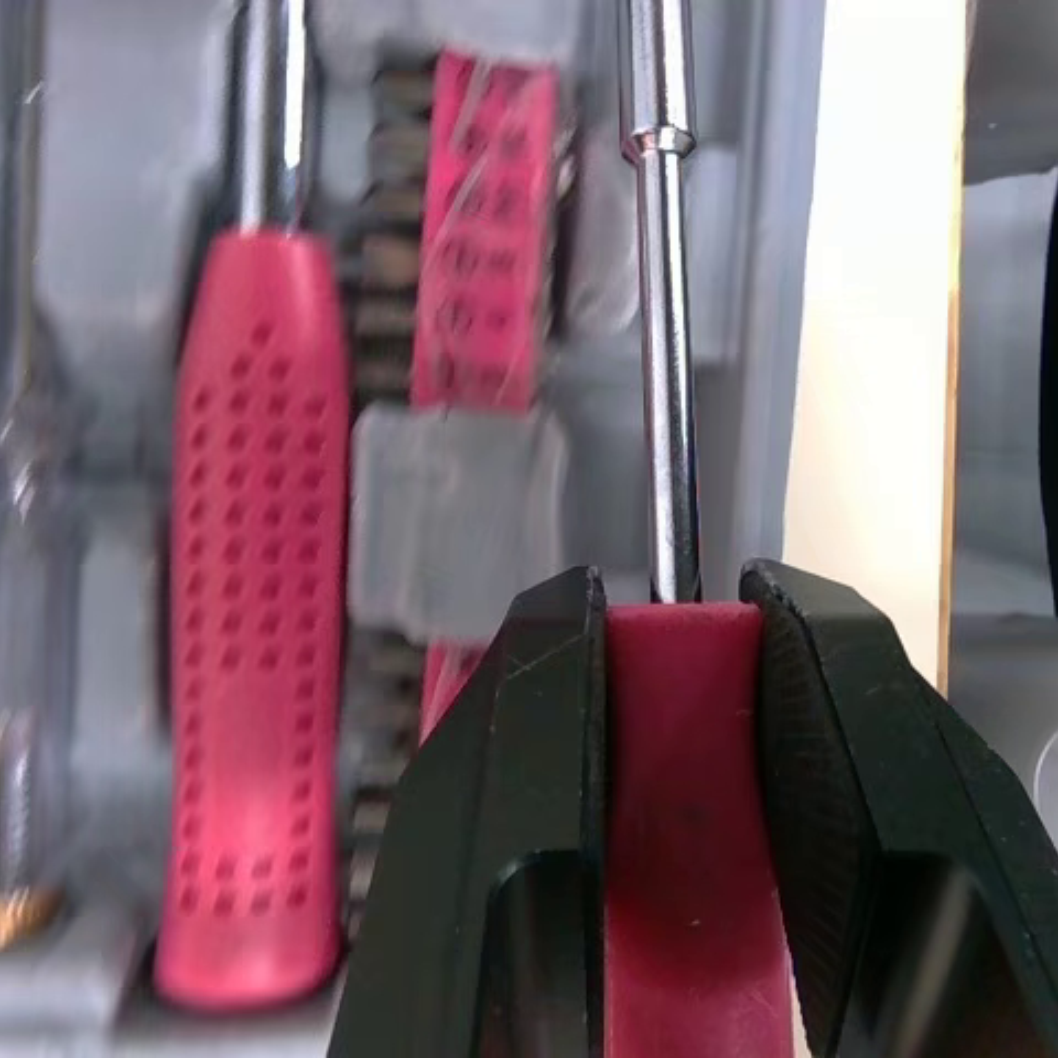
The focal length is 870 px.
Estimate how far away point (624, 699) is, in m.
0.08
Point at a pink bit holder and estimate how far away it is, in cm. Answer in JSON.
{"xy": [490, 221], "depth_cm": 11.7}
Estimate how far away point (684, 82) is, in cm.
10.6
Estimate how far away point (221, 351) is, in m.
0.11
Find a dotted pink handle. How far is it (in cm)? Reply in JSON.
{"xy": [245, 598], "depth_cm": 11.3}
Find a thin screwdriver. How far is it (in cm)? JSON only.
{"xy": [660, 397], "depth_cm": 10.3}
